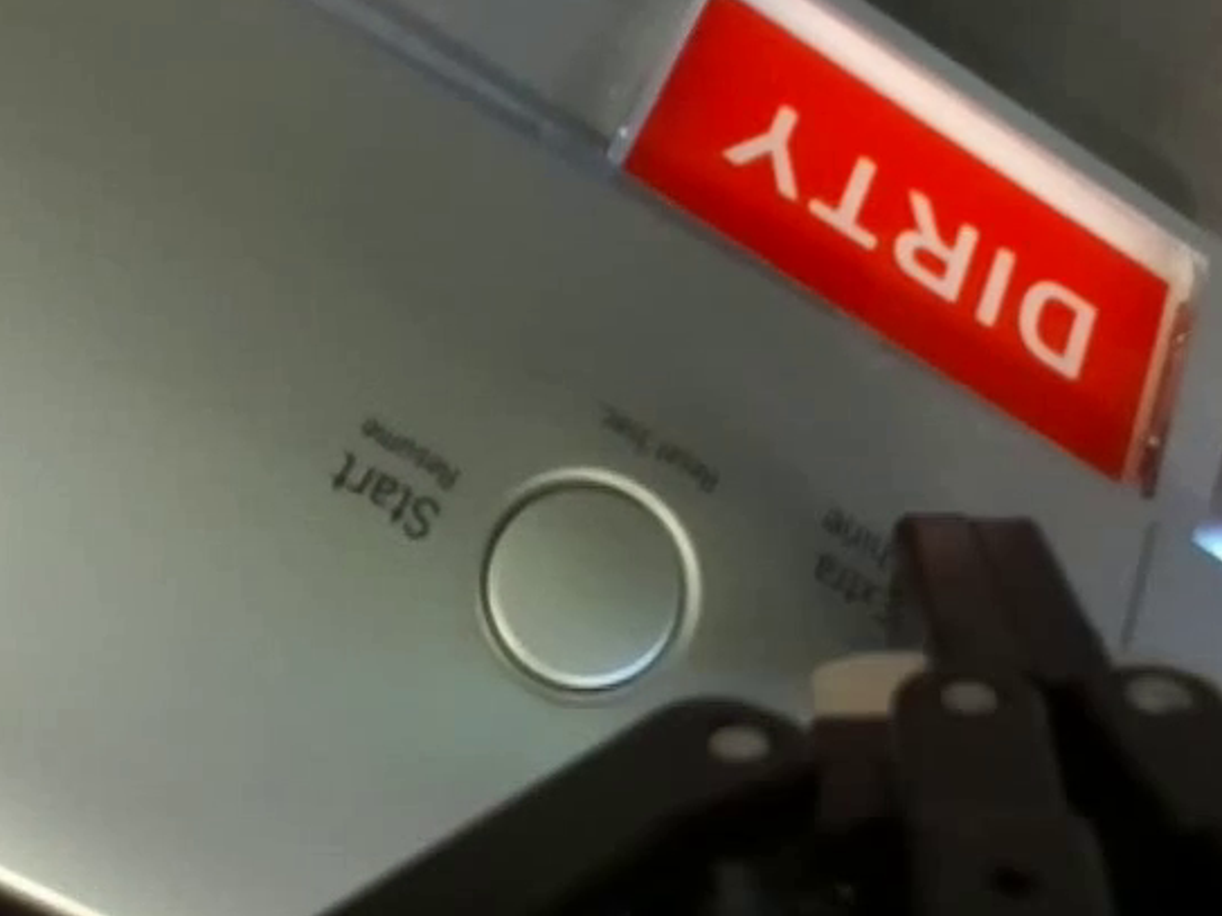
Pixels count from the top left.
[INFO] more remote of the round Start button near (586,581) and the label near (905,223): the label
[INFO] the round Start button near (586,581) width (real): 0.023 meters
